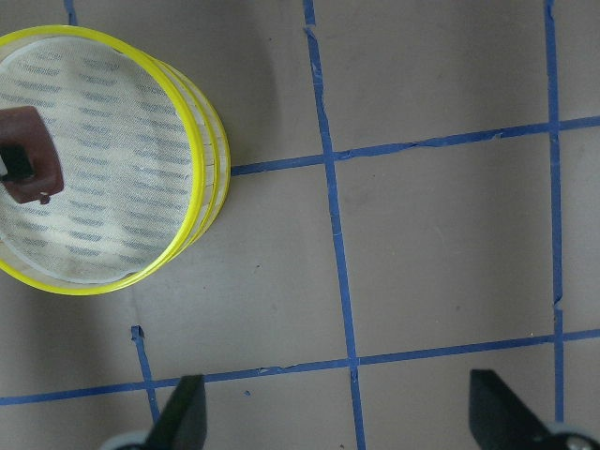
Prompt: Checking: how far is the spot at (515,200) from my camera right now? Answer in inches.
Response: 18.4 inches

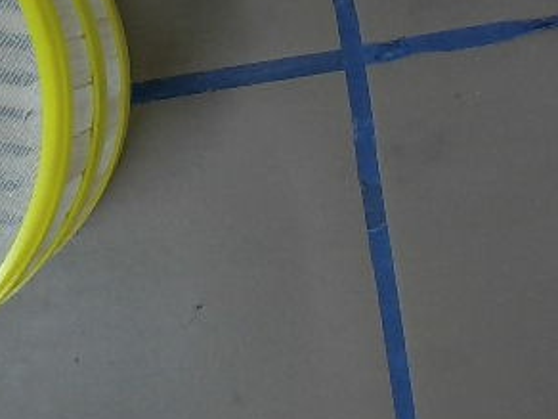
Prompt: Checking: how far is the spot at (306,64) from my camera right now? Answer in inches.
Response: 16.4 inches

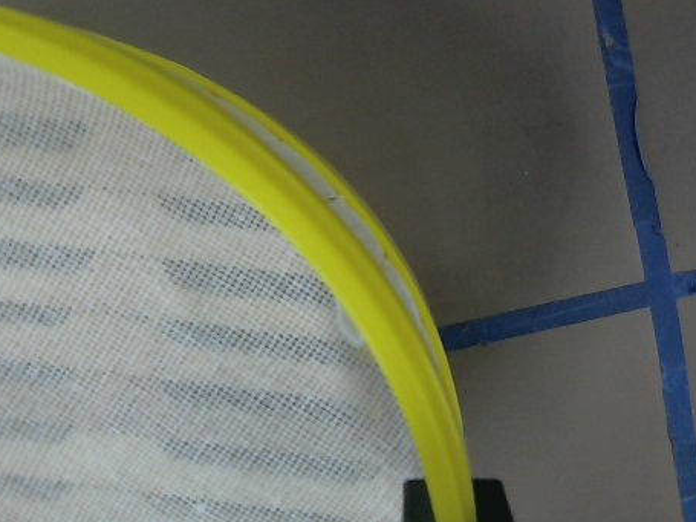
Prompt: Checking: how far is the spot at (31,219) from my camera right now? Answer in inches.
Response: 6.3 inches

